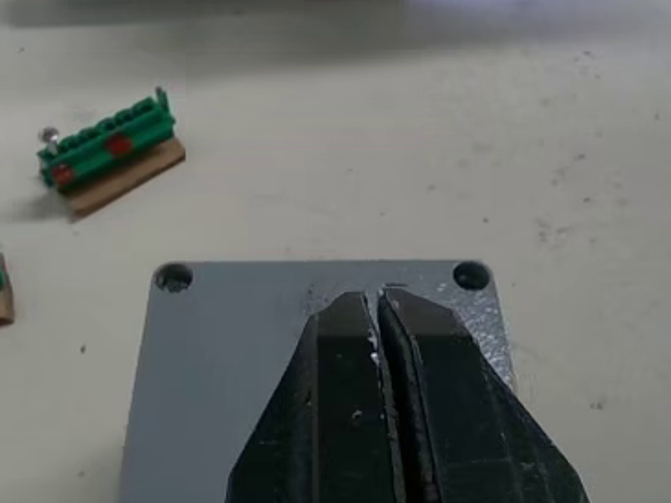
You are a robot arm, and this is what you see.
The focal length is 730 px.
Could you tell me how far apart point <592, 322> and point <239, 333> really are in cm? Round it. I'd say 12 cm.
What's the range from the camera to point <239, 333> in cm? Round it. I'd say 14 cm.
Find the depth of point <592, 322>. (in cm) Round it. Point <592, 322> sits about 21 cm away.
Let me know the depth of point <284, 290>. (in cm) Round it. 14 cm.
How far would I have to move to get from point <90, 268> to point <284, 290> in a straight line in cm? Round it. Roughly 10 cm in a straight line.
What distance is point <625, 149> from the camera at in cm? Round it. Somewhere near 26 cm.
